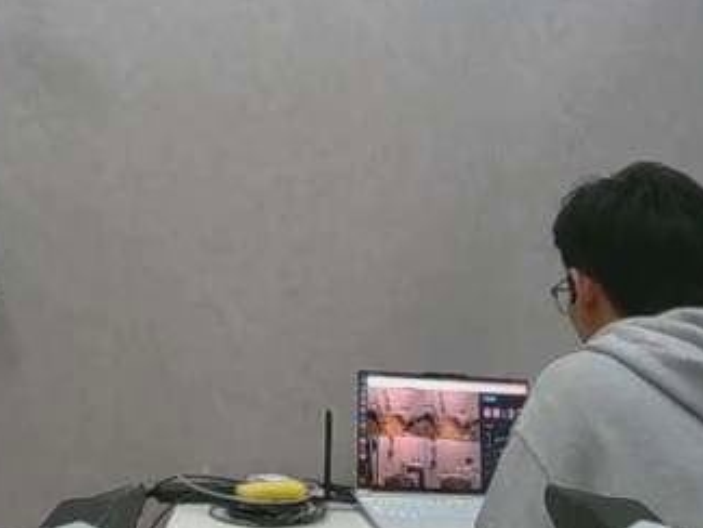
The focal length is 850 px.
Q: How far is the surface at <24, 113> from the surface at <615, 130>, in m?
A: 1.225 m
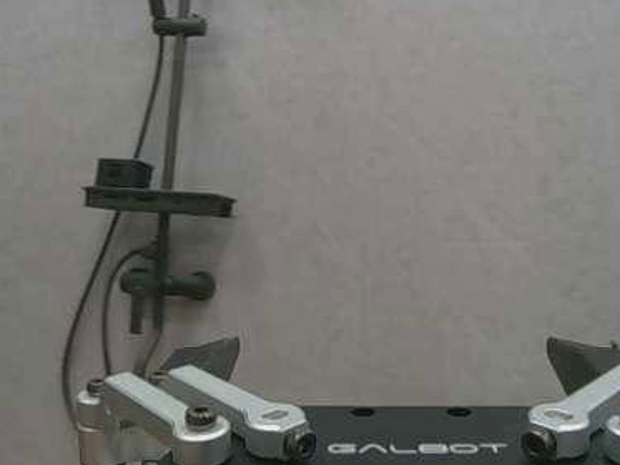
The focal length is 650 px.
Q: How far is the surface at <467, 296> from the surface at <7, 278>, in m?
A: 0.942 m
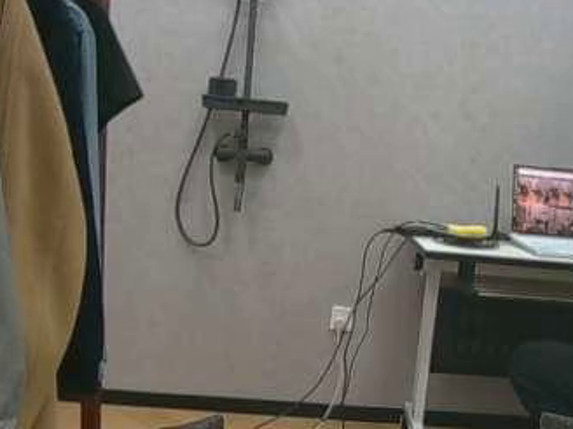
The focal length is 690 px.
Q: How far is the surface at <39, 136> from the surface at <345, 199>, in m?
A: 1.506 m
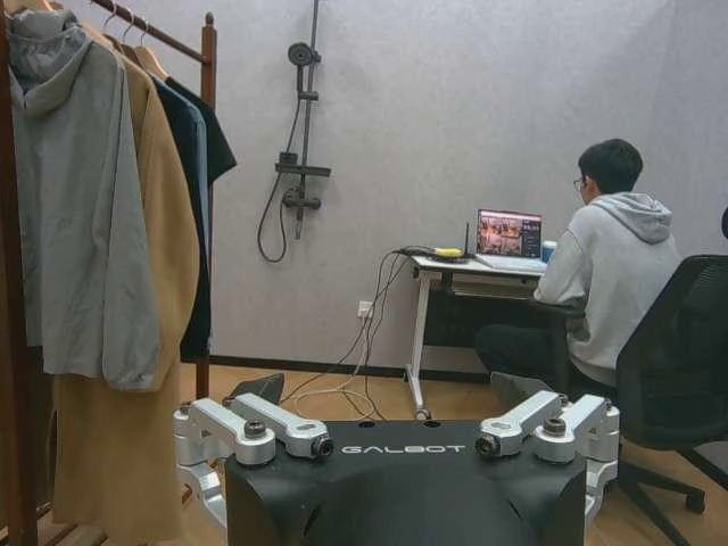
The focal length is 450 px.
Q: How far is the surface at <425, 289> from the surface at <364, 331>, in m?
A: 0.466 m
